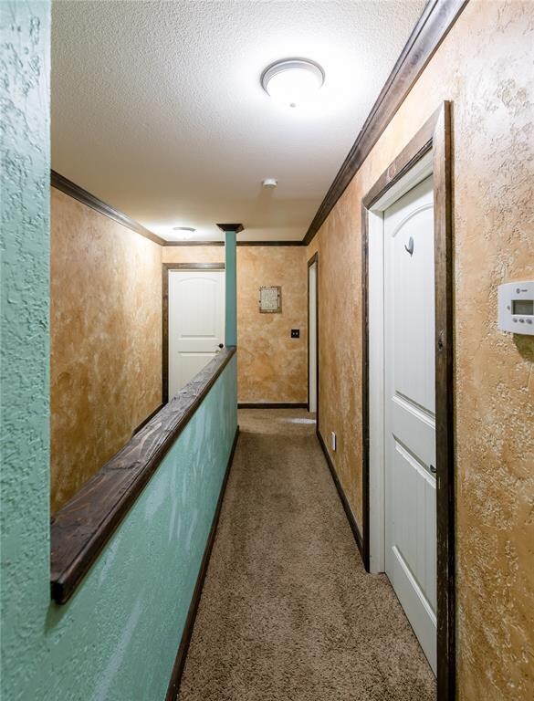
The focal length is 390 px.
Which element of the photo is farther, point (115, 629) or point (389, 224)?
point (389, 224)

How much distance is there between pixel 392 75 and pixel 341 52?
0.25 m

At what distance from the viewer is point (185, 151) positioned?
232cm

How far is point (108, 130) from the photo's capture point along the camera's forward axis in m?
2.05

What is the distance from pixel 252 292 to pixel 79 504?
4.66 meters

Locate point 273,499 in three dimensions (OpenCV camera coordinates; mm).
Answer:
(46, 1071, 2811)

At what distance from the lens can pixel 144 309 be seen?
4750 millimetres

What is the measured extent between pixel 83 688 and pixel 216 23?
1.76 metres

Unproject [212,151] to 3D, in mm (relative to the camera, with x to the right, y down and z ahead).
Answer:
(-324, -1180, 2316)

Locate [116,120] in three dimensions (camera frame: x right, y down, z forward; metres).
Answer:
(-0.75, -1.14, 1.94)

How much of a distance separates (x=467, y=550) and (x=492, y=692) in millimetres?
304

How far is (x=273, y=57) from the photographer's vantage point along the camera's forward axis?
4.74 ft

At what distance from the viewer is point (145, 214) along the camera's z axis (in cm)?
387

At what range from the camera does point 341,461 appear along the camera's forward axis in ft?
9.23

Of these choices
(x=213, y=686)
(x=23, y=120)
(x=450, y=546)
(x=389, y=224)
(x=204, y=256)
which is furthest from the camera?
(x=204, y=256)

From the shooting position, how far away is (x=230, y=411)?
3.64 m

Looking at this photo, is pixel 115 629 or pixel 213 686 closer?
pixel 115 629

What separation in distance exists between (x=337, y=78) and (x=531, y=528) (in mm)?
1677

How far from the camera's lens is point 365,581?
196 centimetres

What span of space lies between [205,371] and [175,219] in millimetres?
2202

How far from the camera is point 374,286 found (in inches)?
78.2

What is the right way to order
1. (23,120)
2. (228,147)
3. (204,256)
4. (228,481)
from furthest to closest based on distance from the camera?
(204,256) > (228,481) > (228,147) > (23,120)

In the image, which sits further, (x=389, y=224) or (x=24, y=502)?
(x=389, y=224)
